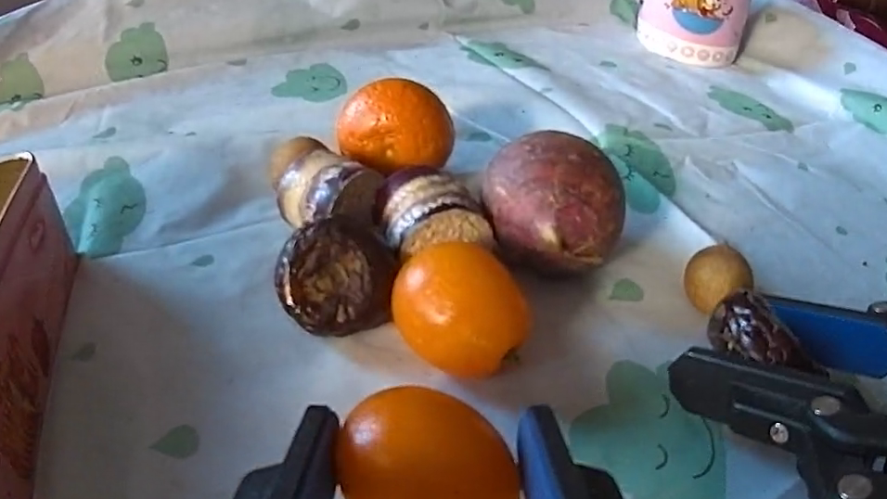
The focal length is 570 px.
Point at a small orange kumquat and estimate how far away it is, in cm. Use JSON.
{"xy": [423, 466], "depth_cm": 10.3}
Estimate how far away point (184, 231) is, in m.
0.206
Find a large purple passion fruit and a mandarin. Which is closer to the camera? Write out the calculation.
Large purple passion fruit: pixel (555, 203), depth ≈ 16.5 cm
Mandarin: pixel (392, 128), depth ≈ 20.5 cm
Depths: 16.5 < 20.5
Closer: large purple passion fruit
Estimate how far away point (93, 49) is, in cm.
31.0
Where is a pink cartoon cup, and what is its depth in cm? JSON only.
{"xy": [690, 10], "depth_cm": 34.9}
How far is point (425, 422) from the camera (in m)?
0.108
